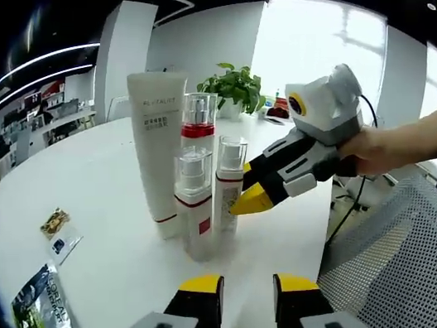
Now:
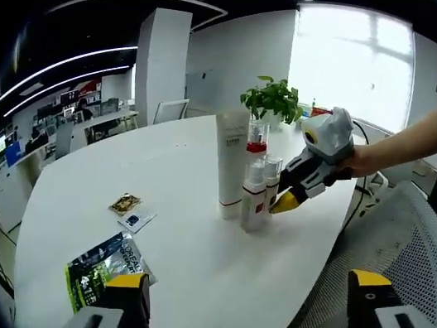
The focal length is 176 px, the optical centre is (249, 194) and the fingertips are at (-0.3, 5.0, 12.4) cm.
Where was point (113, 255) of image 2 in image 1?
[41, 296]
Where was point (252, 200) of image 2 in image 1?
[190, 215]
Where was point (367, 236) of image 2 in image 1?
[365, 246]
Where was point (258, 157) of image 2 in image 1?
[194, 145]
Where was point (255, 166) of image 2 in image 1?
[188, 160]
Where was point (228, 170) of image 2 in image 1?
[150, 168]
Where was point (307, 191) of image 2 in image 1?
[286, 185]
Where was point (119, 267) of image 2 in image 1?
[48, 312]
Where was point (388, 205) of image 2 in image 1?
[391, 207]
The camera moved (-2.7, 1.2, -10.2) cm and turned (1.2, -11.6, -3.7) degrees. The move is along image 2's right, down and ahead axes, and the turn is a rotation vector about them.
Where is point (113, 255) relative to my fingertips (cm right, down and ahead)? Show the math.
Match in image 1: (41, 296)
Lens distortion: too large to triangulate
Depth by eye: about 20.3 cm
Right of the camera: about -21.8 cm
Down from the camera: about 9.7 cm
From the fingertips = (right, down, depth) - fingertips = (-21.8, 9.7, 20.3) - (-0.3, 5.0, 12.4) = (-21.5, 4.7, 7.9) cm
Between the fingers? no
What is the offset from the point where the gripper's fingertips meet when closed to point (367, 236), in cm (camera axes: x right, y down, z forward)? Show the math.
Match in image 1: (365, 246)
Lens distortion: noticeable, but triangulation still works here
Corrected for the turn = (365, 246) rotated by (-1.2, 11.6, 3.7) degrees = (421, 270)
Shift in x = 421 - 367 = 54 px
Pixels from centre = 421 - 249 = 172 px
Depth = (focal length * move right - pixels from centre * move ahead) / shift = (176 * (-2.7) - 172 * (-10.2)) / 54 = (-475.2 - (-1754.4)) / 54 = 1279.2 / 54 = 23.7 cm
Right of the camera: about 19.6 cm
Down from the camera: about 6.9 cm
From the fingertips = (right, down, depth) - fingertips = (19.6, 6.9, 23.7) - (-0.3, 5.0, 12.4) = (19.9, 1.9, 11.3) cm
Between the fingers? no
